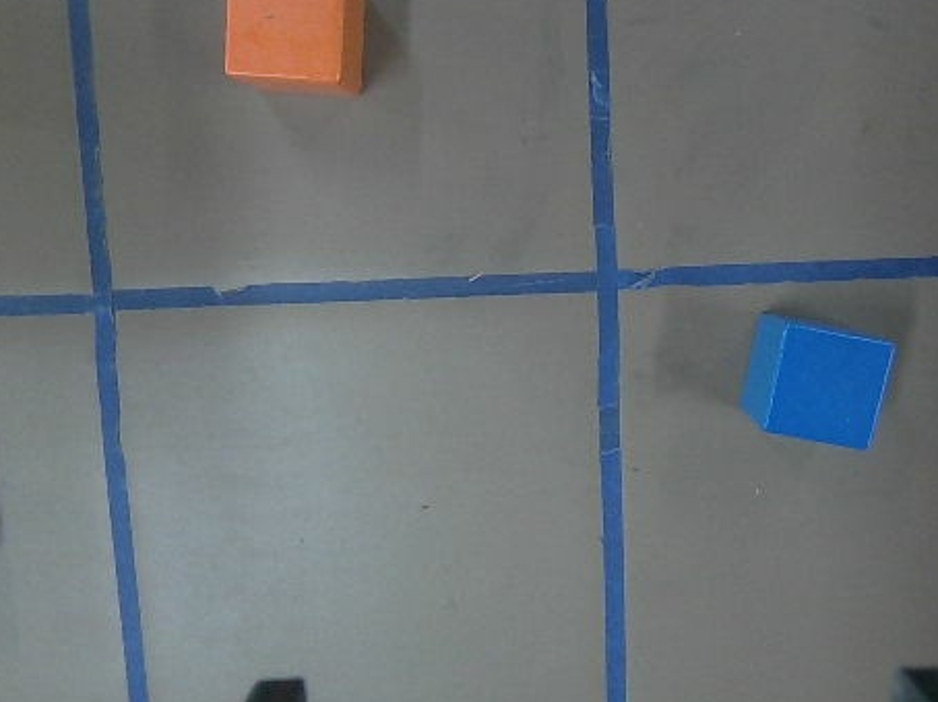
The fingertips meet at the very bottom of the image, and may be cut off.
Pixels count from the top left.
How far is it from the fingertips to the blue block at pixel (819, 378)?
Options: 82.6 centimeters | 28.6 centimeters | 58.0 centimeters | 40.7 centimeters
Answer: 28.6 centimeters
